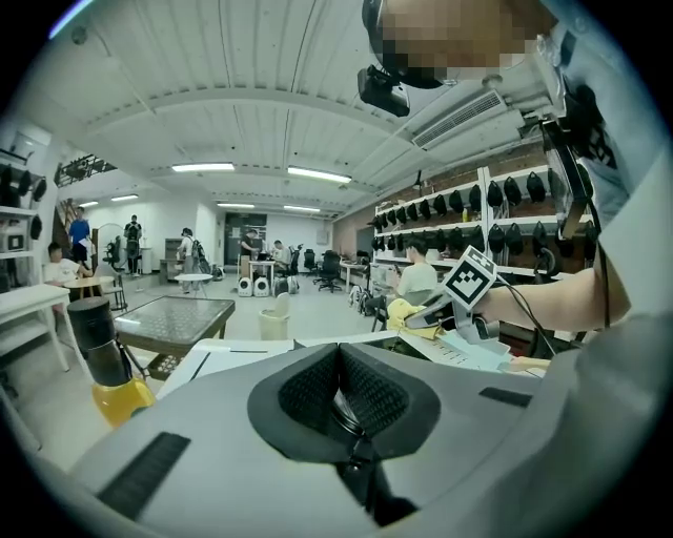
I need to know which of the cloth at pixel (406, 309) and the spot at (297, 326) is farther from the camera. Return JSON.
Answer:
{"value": "spot at (297, 326)"}
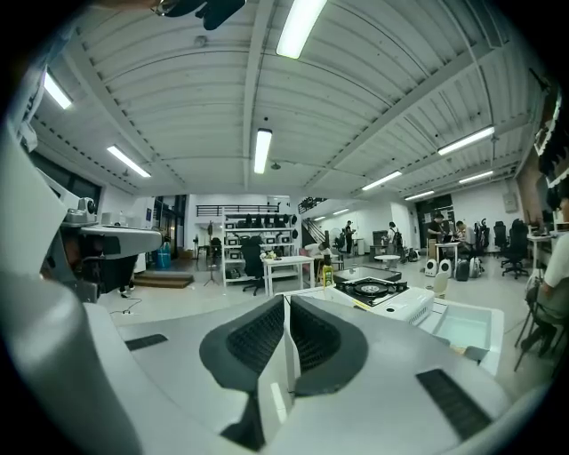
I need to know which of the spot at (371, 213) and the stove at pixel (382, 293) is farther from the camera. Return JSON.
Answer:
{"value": "spot at (371, 213)"}
